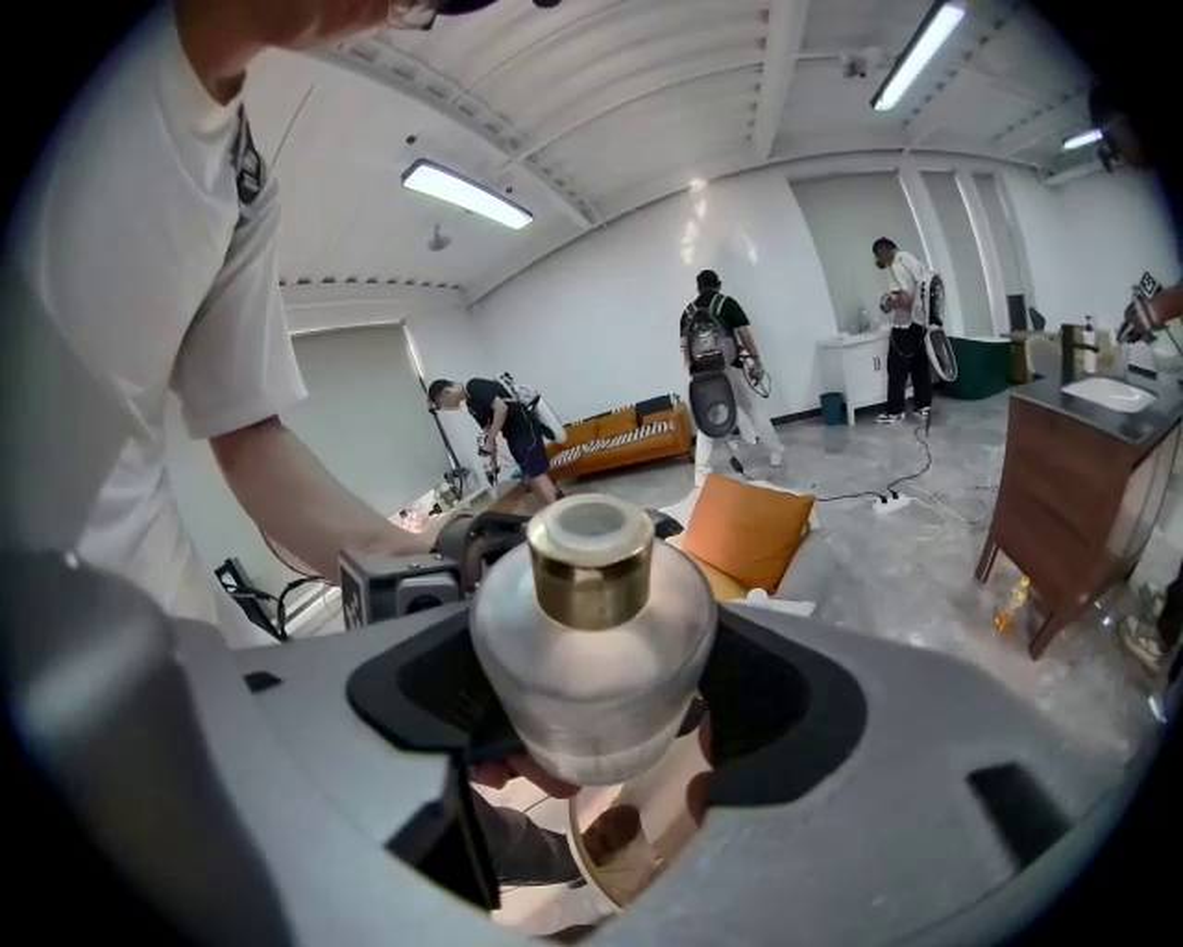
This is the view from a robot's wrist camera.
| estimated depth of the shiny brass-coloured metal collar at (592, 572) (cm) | 5.8 |
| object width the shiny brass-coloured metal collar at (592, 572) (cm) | 2.7 |
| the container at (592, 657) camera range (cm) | 5.9 |
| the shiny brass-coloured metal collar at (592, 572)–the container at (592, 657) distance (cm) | 2.2 |
